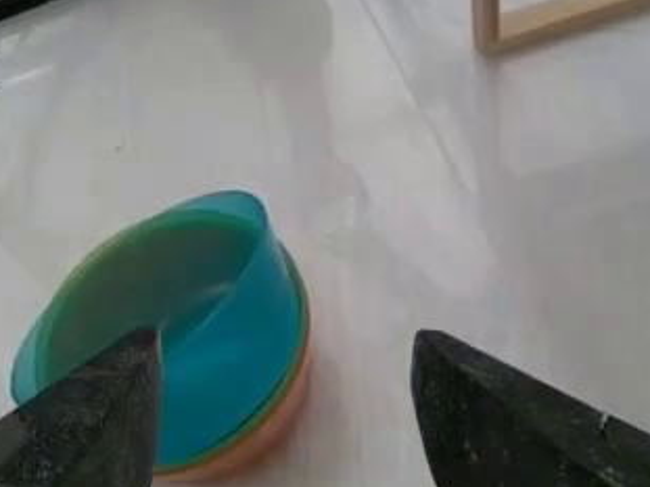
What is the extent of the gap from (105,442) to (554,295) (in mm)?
263

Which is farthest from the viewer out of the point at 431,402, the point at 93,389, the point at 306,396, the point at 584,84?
the point at 584,84

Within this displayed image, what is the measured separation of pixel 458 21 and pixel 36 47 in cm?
32.2

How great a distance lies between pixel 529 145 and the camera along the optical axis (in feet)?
1.173

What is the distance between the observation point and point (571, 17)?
396mm

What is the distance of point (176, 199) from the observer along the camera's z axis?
384 millimetres

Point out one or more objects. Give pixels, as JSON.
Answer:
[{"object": "tilted cyan bowl", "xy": [176, 333]}]

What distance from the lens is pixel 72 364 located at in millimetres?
271

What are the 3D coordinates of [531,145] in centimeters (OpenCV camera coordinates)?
(10.2, -4.9, 35.7)

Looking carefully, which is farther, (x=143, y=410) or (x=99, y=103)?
(x=99, y=103)

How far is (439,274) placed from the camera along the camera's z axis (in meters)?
0.322

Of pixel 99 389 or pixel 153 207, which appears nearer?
pixel 99 389

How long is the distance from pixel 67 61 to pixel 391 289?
1.061ft

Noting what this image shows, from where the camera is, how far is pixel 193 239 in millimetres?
297

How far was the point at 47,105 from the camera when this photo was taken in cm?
46.4

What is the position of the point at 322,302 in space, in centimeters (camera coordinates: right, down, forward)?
(-0.2, 2.8, 32.5)

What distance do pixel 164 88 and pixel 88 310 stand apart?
8.16 inches

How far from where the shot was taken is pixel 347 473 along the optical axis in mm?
275
